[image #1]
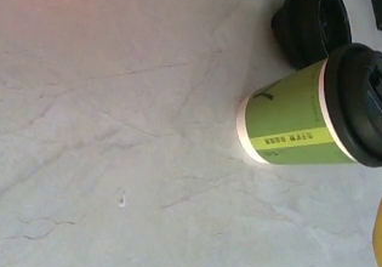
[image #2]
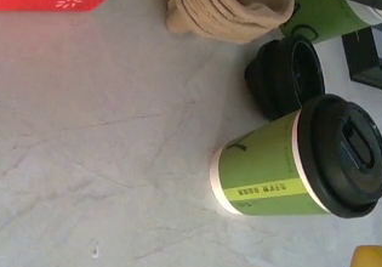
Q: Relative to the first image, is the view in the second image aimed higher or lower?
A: higher
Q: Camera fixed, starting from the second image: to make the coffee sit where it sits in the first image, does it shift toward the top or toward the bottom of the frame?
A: toward the top
